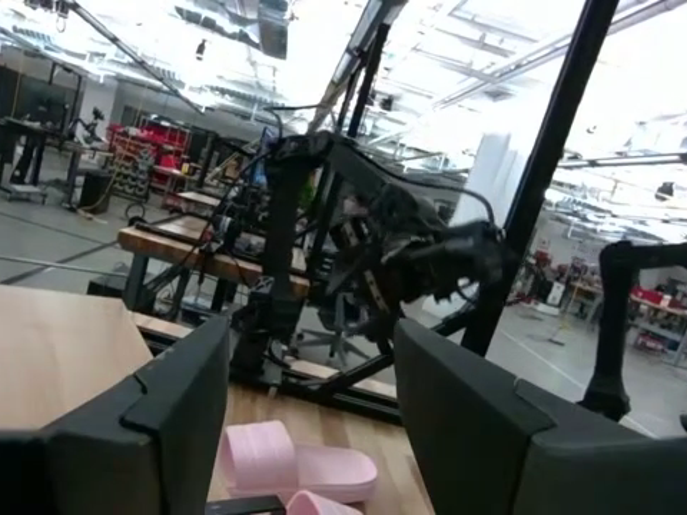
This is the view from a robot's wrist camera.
To bring the tool in line with the shelf board located at (17, 359), nudge it left.
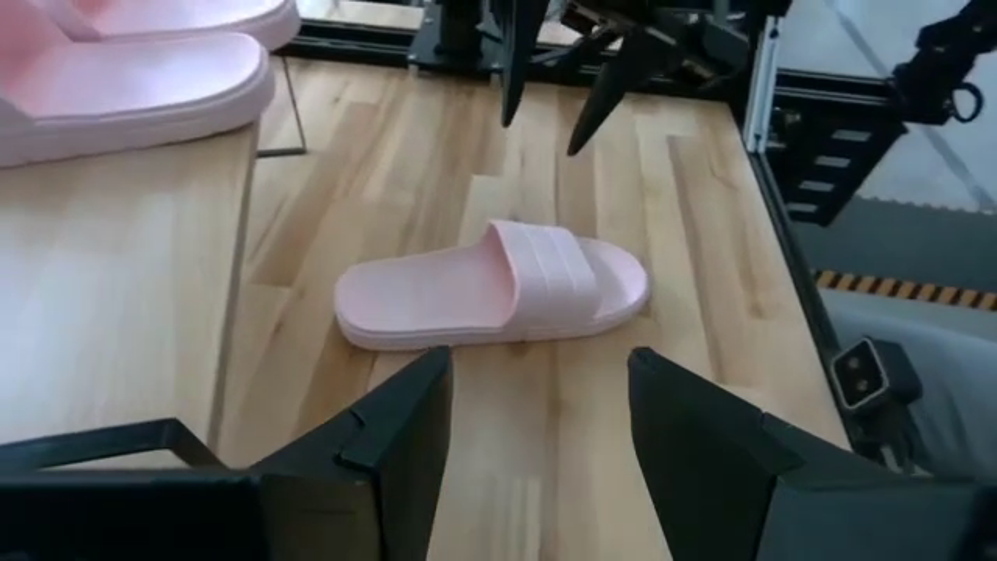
To bring the tool in line with the mid-table slide located at (491, 289), nudge it left.
